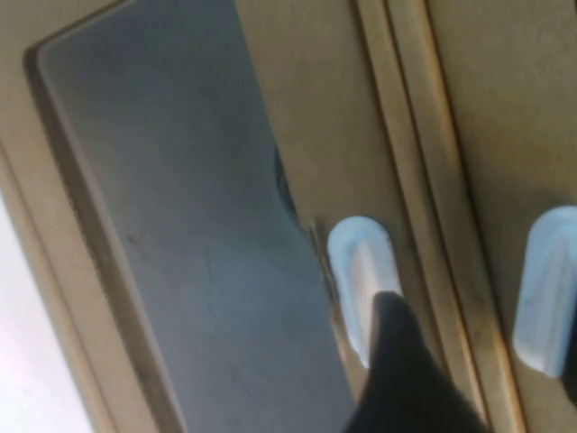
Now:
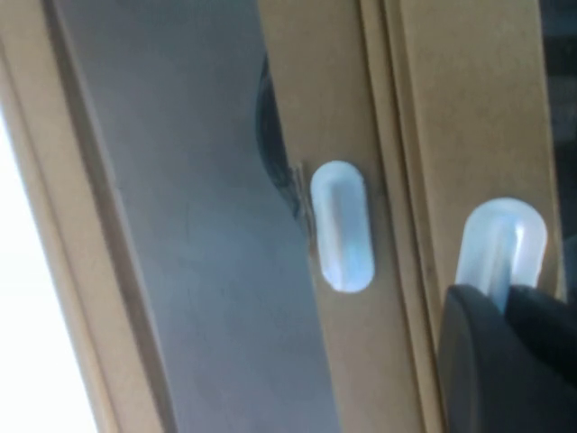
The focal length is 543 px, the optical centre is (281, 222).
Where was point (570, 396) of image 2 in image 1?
on the gripper
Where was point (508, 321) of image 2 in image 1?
on the gripper
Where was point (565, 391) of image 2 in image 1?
on the gripper
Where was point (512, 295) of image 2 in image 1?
on the gripper
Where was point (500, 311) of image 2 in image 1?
on the gripper
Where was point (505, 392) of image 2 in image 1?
on the gripper
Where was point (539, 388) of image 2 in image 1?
on the gripper
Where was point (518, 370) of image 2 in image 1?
on the gripper
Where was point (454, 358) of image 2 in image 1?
on the gripper
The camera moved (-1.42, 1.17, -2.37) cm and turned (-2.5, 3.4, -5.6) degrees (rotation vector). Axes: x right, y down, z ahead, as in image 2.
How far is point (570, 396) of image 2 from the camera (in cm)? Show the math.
Match in image 1: it moves with the camera, so can't triangulate
Depth ≈ 7.3 cm
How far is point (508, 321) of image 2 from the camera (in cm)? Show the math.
Match in image 1: it moves with the camera, so can't triangulate
Depth ≈ 10.0 cm
